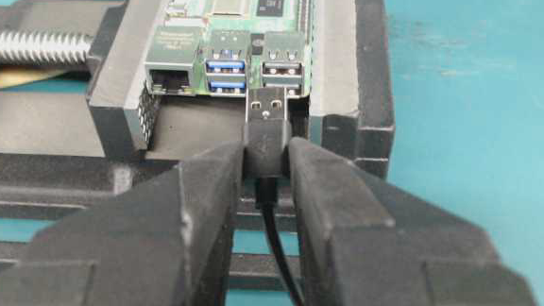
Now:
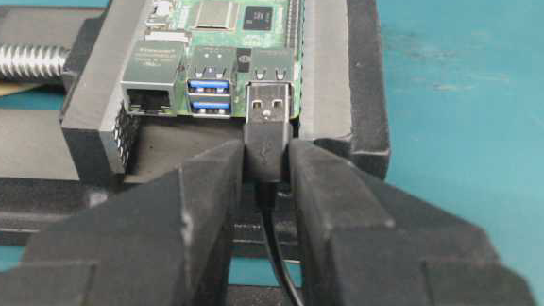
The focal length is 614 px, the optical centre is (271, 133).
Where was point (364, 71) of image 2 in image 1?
[370, 54]
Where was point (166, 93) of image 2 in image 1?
[186, 73]
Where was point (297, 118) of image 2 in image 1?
[307, 97]
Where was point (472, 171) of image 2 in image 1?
[475, 151]
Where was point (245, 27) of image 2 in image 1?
[258, 14]
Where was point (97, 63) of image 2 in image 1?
[121, 47]
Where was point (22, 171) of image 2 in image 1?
[51, 148]
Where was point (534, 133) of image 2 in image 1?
[534, 115]
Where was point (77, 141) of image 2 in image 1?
[103, 118]
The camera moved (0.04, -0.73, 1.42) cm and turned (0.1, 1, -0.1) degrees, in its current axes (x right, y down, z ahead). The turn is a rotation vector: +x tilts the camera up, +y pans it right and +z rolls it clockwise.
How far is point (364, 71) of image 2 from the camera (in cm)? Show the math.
In image 1: (370, 54)
Lens distortion: small
With the camera's turn undone = (370, 54) rotated by (-0.1, -1, 0.1) degrees = (359, 55)
Parallax in y = 55 - 71 = -16 px
Pixels from centre = 55 - 133 = -78 px
Depth = (focal length × move down - pixels from centre × move ahead) / parallax = (614 × (-0.73) - (-78) × 1.42) / (-16) = (-448.22 - (-110.76)) / (-16) = -337.46 / (-16) = 21.1 cm
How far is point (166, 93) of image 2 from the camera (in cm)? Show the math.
In image 1: (186, 73)
Lens distortion: small
With the camera's turn undone = (186, 73) rotated by (-0.1, -1, 0.1) degrees = (175, 74)
Parallax in y = 74 - 93 = -19 px
Pixels from centre = 74 - 133 = -59 px
Depth = (focal length × move down - pixels from centre × move ahead) / parallax = (614 × (-0.73) - (-59) × 1.42) / (-19) = (-448.22 - (-83.78)) / (-19) = -364.44 / (-19) = 19.2 cm
